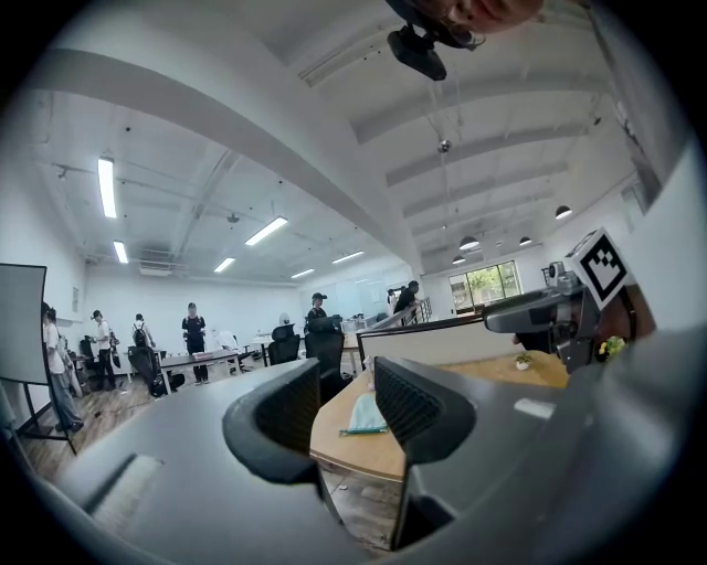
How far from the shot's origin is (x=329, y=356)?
5.371ft

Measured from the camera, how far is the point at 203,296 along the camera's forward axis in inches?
167.67

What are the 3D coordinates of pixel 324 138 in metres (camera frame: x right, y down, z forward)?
(-0.228, -1.285, 1.222)

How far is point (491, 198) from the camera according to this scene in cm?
396.9

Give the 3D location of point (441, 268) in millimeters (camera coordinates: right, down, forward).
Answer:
(3607, -472, 6057)

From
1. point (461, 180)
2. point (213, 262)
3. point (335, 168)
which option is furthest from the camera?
point (213, 262)

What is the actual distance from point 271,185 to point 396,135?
2.463 metres

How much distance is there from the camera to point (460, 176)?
10.830ft

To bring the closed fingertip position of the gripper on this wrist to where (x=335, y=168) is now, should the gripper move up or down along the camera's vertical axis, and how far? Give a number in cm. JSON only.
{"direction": "up", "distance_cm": 103.7}

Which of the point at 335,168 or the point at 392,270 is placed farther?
the point at 392,270

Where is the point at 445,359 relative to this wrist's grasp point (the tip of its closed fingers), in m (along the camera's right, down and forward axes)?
(0.615, 0.458, 0.824)

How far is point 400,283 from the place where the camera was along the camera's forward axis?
18.908 feet

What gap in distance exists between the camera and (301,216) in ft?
13.496

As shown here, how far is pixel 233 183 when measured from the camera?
240.4cm

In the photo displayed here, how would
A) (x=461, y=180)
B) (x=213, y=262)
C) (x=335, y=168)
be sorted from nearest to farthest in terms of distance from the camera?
(x=335, y=168) → (x=461, y=180) → (x=213, y=262)

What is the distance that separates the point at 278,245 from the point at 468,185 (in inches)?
240.10

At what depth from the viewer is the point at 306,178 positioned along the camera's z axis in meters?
1.078

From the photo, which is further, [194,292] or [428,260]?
[428,260]

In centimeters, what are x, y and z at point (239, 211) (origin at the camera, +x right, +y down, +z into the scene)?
(-245.4, -154.8, 315.7)

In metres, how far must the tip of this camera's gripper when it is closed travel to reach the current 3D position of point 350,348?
1.992

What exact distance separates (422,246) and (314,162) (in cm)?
626.4

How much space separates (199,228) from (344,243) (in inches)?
183.30

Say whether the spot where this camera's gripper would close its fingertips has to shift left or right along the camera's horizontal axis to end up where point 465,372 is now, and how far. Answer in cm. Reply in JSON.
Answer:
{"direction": "right", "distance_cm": 63.7}

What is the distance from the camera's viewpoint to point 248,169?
2.237m

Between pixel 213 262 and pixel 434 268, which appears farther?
pixel 434 268

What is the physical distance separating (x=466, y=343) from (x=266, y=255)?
628.0 centimetres

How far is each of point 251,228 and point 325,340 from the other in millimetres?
3813
